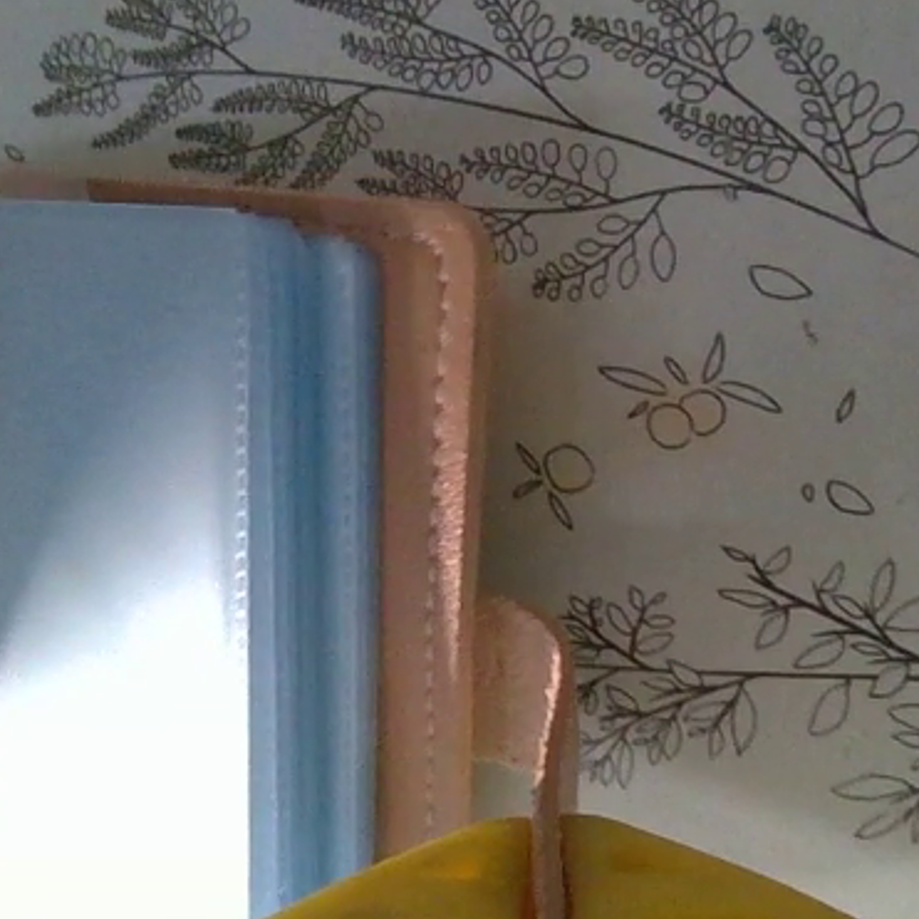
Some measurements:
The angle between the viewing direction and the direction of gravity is 25°.
